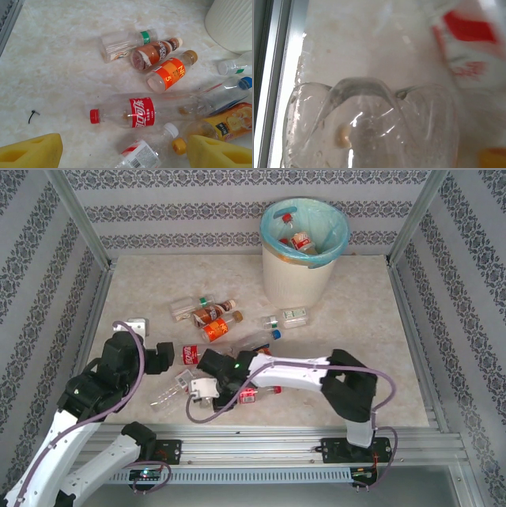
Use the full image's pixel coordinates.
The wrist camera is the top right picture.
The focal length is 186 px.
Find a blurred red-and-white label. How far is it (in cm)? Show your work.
Position in the image: (467, 39)
Edge pixels: (454, 7), (493, 85)
Size in pixels = √((493 - 454)² + (85 - 7)²) = 87 px
Physical size ≈ 4.6 cm
Depth = focal length · physical size / size in pixels = 186 · 4.6 / 87 = 9.8 cm
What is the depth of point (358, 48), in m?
0.137
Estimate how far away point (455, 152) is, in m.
0.146
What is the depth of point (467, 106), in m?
0.144
